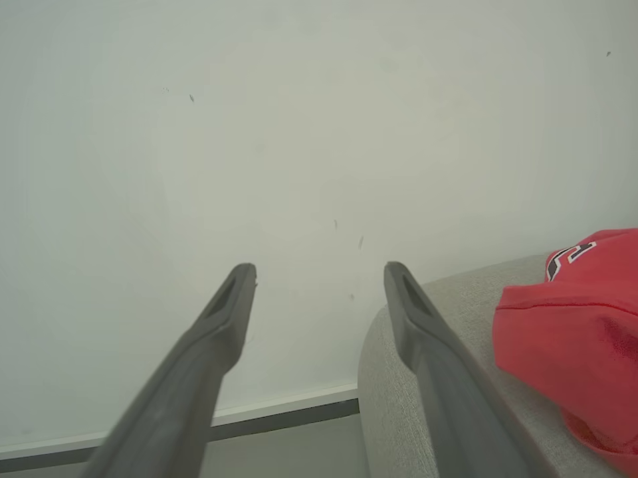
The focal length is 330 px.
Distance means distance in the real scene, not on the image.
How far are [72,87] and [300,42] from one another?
29.2 cm

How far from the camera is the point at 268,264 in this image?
49.1 centimetres

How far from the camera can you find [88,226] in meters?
0.475

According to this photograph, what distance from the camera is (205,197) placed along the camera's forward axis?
46.2 cm

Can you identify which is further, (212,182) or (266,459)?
(266,459)

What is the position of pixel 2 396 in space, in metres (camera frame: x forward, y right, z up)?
(0.570, -0.587, -0.290)

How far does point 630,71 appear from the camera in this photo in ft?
1.317

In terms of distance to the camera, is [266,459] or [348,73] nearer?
[348,73]

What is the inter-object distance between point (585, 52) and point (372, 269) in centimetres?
39.2

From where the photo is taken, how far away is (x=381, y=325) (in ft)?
1.119

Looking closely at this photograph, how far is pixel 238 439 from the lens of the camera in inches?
23.49

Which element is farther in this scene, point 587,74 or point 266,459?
point 266,459

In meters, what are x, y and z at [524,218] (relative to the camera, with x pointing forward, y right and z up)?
(0.466, 0.303, 0.031)

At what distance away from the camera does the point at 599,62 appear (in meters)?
0.401

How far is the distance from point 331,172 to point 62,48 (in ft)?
1.186

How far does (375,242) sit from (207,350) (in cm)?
42.0

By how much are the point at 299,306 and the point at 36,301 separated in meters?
0.418

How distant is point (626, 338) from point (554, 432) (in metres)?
0.070

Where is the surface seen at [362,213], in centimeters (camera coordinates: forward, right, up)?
(46.7, 6.3, 3.7)

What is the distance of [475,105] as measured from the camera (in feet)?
1.383

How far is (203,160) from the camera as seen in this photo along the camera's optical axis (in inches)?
17.63
